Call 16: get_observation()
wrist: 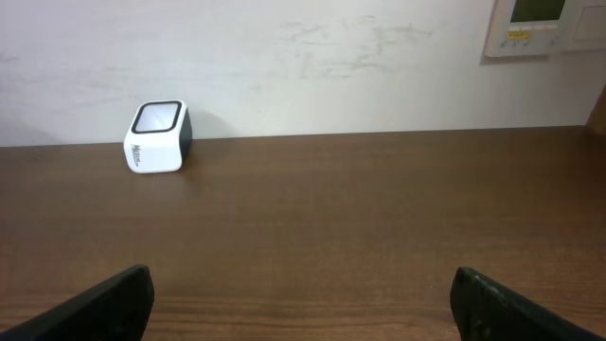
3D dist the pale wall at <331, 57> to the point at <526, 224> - 0.39 metres
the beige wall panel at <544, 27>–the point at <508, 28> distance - 0.06 metres
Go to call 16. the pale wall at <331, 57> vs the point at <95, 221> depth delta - 0.15 metres
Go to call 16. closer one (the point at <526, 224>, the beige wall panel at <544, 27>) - the point at <526, 224>
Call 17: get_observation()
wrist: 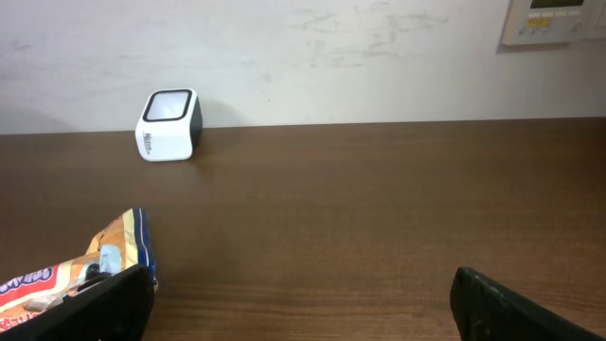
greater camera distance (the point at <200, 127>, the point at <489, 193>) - the point at <200, 127>
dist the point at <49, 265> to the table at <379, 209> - 0.38 metres
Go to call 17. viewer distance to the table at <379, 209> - 0.40 metres
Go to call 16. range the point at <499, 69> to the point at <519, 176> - 0.22 metres
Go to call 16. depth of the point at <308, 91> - 0.59 metres
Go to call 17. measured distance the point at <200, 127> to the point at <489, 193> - 0.50 metres
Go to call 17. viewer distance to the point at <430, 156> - 0.51 metres
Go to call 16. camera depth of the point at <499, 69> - 0.56 metres
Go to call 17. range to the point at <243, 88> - 0.60 metres
